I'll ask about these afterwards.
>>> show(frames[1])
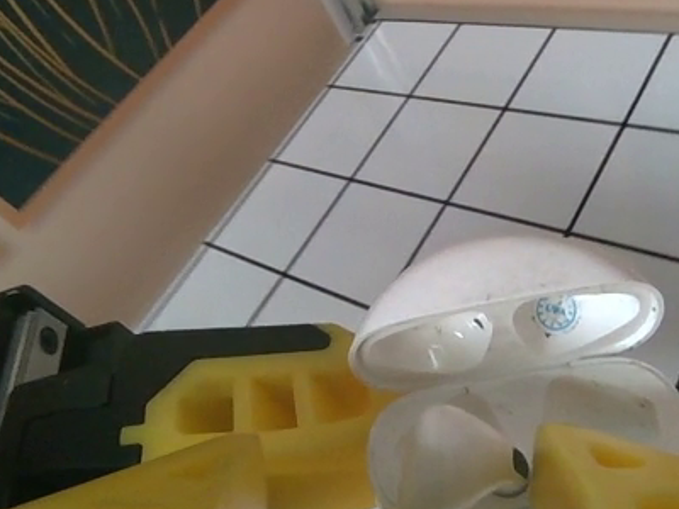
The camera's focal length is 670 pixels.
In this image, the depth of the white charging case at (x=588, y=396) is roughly 9.9 centimeters.
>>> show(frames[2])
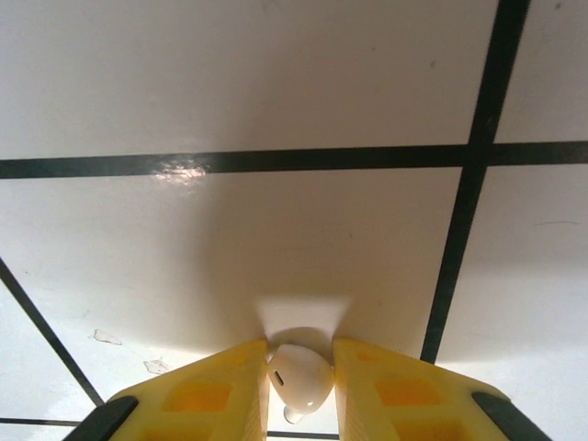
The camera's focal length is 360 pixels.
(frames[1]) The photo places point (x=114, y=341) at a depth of 15.5 centimeters.
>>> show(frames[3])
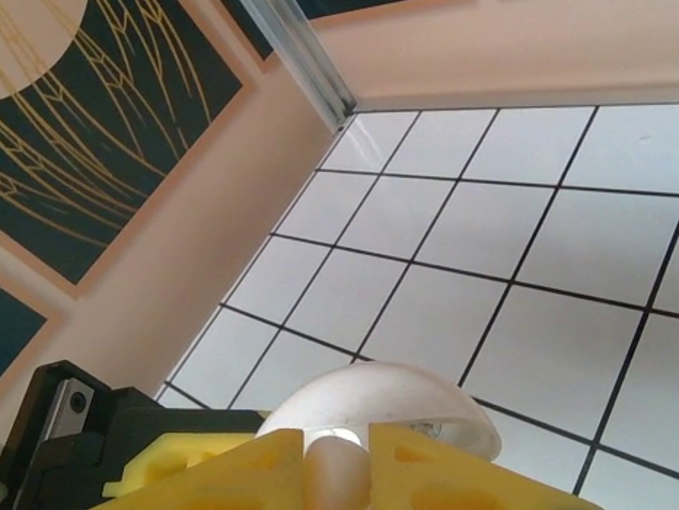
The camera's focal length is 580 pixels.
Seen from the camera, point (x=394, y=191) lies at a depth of 60.1 centimeters.
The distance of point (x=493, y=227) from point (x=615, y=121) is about 14.2 centimeters.
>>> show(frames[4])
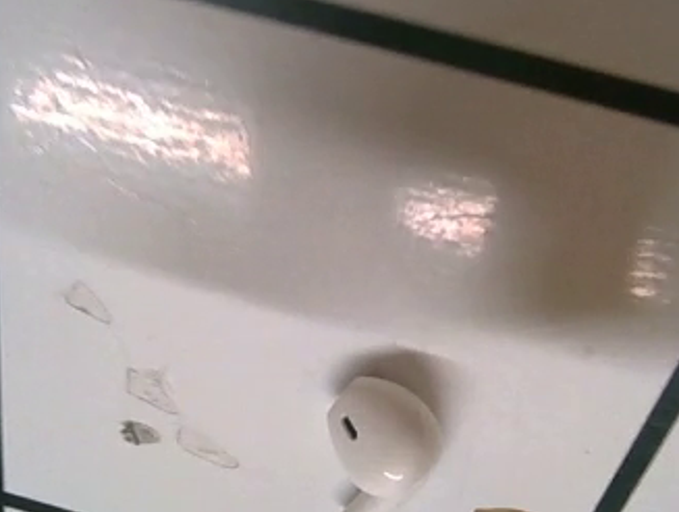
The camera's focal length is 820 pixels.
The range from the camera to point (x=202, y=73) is 9.9 centimeters.
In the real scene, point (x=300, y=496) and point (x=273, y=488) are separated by 0.5 centimeters, point to point.
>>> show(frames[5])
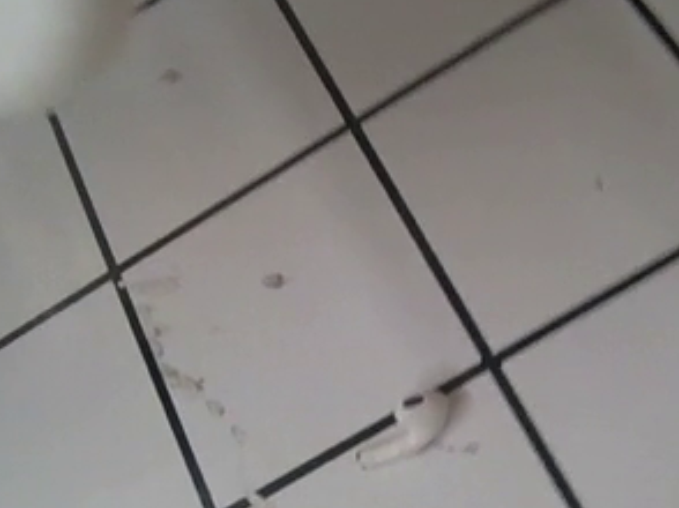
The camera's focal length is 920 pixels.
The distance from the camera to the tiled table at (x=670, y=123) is 28.4 centimeters.
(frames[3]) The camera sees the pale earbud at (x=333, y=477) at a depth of 9.4 centimeters.
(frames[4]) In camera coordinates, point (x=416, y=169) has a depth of 10.1 centimeters.
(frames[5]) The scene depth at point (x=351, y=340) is 29.1 centimeters.
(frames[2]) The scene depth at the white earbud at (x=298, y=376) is 8.6 centimeters.
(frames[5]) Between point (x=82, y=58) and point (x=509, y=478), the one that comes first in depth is point (x=82, y=58).
